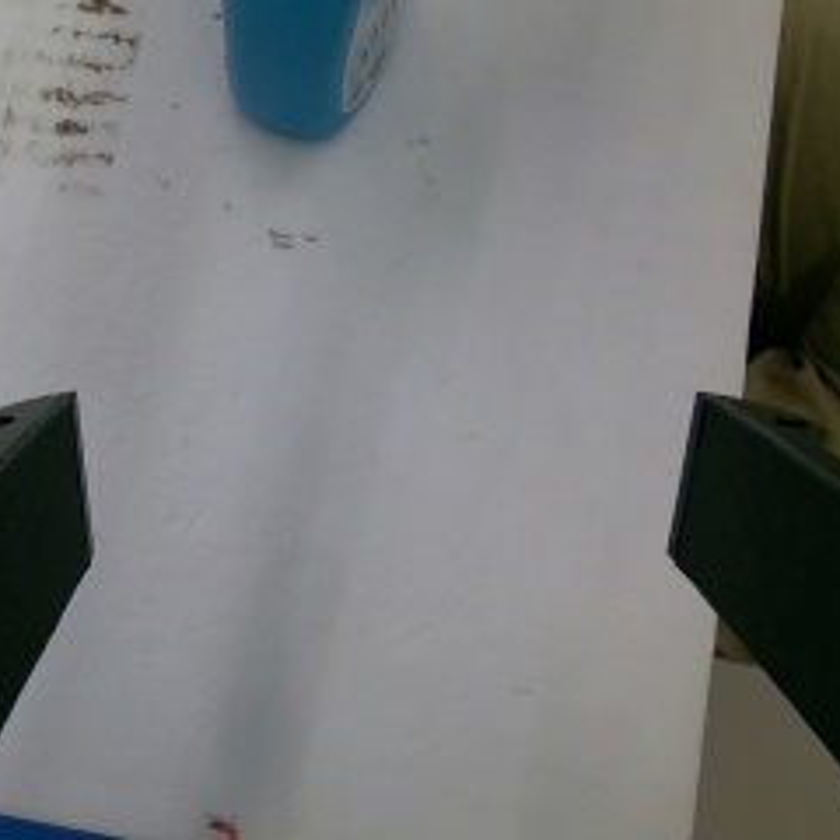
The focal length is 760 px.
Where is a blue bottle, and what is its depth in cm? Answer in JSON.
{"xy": [306, 43], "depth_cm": 20.5}
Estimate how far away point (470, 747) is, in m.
0.240
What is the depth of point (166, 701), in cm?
23.7
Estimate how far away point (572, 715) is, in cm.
24.2
